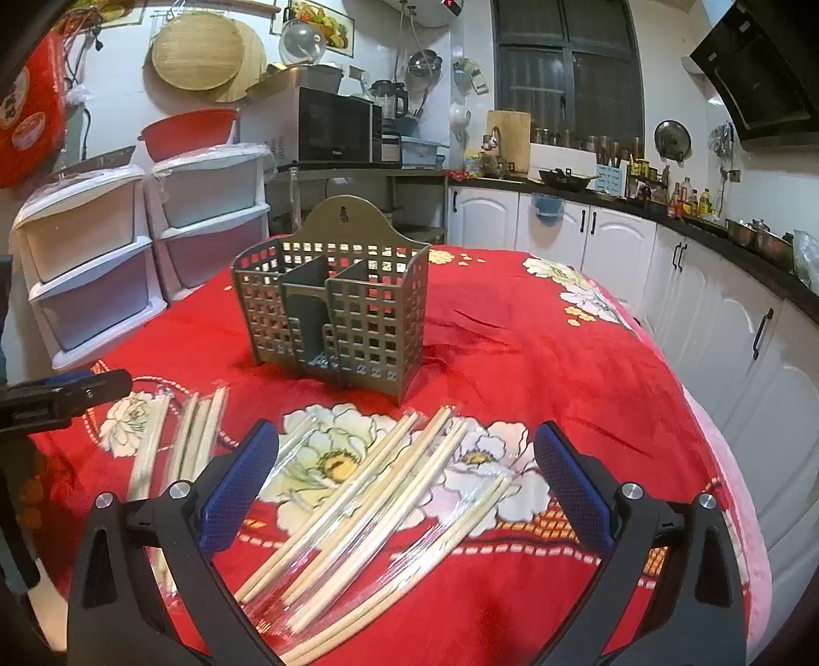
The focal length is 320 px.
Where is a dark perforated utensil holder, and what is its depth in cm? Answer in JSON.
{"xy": [331, 297], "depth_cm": 23.9}
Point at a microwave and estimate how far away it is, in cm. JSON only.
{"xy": [308, 126], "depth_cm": 76.4}
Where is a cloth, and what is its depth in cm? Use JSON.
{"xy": [524, 343], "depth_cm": 32.5}
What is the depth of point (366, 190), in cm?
165.7
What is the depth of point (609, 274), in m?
1.473
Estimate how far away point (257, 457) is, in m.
0.089
